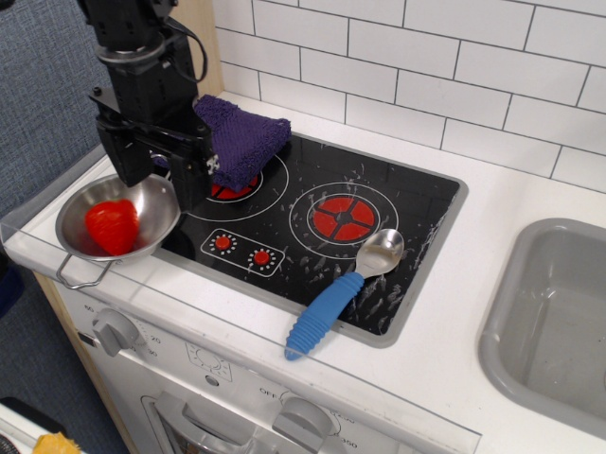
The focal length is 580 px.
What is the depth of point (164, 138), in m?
0.37
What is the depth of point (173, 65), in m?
0.35
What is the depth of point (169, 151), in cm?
36.8
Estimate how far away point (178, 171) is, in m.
0.36
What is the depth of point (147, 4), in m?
0.32
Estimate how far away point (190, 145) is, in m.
0.35
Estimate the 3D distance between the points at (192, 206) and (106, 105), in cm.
8.5
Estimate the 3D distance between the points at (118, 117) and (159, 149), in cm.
4.1
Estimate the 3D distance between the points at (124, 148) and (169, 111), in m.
0.06
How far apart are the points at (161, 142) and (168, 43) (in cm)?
6.2
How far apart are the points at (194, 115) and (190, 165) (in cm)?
3.1
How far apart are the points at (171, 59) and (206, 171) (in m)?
0.07
